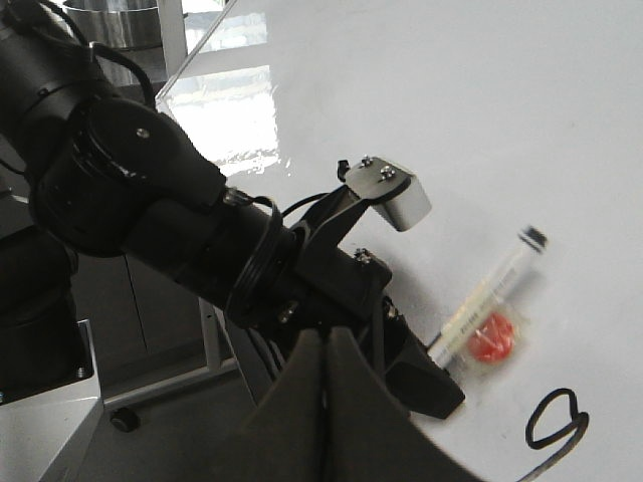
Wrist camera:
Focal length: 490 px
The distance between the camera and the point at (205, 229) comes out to 232 millimetres.
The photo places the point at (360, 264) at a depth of 263 millimetres.
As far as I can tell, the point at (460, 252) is 350 millimetres from the camera.
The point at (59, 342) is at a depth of 449 millimetres.
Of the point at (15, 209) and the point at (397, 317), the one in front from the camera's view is the point at (397, 317).
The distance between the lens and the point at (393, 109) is 459 millimetres.
